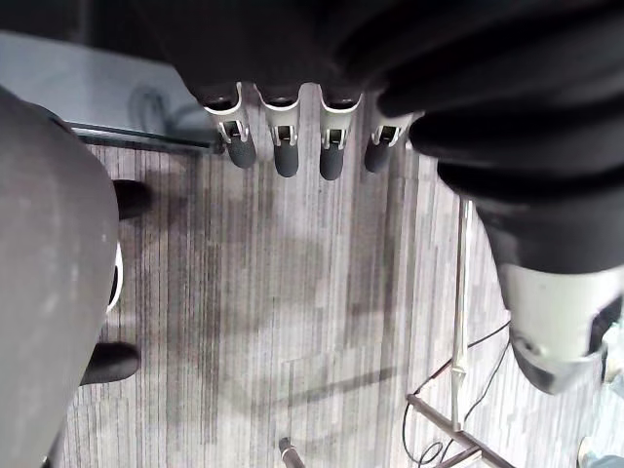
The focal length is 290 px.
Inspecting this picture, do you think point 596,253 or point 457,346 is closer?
point 596,253

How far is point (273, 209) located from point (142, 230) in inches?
9.55

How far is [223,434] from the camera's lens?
24.54 inches

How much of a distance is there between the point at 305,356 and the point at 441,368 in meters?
0.48

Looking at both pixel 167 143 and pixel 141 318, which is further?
pixel 141 318

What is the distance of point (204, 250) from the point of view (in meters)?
0.57

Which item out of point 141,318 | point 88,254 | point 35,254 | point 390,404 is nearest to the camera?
point 35,254

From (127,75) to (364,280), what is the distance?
0.60 metres

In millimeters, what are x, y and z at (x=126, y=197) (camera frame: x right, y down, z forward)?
(-314, -73, 480)

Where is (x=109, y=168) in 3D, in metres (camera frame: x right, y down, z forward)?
(-0.353, -0.125, 0.497)

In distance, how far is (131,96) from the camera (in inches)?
15.07

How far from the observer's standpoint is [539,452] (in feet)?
4.13

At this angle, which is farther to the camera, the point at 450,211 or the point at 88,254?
the point at 450,211

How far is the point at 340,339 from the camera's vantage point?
73.8 cm

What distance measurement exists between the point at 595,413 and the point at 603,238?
6.884 feet

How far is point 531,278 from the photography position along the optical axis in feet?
0.28

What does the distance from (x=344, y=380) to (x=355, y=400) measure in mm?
72

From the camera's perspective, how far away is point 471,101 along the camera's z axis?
0.06 m

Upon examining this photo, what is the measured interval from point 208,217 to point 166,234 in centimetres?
7.9

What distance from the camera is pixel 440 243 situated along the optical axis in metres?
0.87

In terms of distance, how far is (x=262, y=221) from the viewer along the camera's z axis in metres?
0.62

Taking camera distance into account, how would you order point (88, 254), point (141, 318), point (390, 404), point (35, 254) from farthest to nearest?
point (390, 404) > point (141, 318) > point (88, 254) > point (35, 254)

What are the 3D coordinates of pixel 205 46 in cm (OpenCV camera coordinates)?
(-2.8, -4.7, 7.1)
